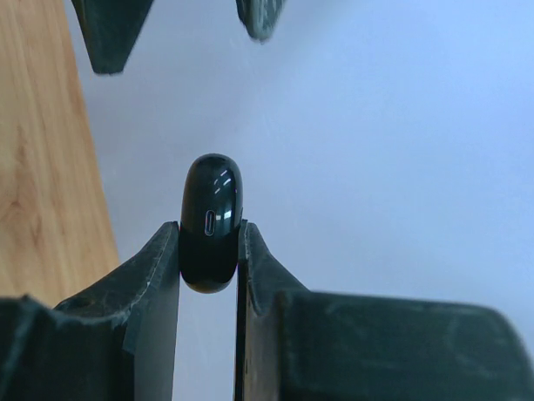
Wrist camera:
Give the depth of the black earbud seen at x=212, y=189 relative to the camera.
A. 0.130 m
B. 0.086 m
Answer: A
How long is the black earbud seen at x=212, y=189, measured along its longest visible side?
A. 0.023 m
B. 0.050 m
C. 0.106 m
Answer: B
the black earbud seen at x=212, y=189, width
A. 0.044 m
B. 0.096 m
C. 0.020 m
Answer: C
